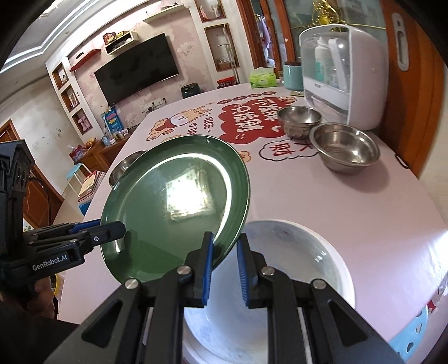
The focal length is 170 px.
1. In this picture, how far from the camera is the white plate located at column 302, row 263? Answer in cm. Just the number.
18.8
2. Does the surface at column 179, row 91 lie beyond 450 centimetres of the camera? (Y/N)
N.
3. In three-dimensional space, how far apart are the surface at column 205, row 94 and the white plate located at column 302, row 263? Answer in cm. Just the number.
92.6
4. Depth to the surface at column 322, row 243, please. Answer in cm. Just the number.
18.1
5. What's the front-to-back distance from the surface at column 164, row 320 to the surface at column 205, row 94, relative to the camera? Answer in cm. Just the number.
78.7
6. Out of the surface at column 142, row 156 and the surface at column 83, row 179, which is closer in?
surface at column 142, row 156
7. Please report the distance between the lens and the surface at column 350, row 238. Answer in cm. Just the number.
18.9
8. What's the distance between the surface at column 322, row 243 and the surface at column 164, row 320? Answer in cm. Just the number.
19.6
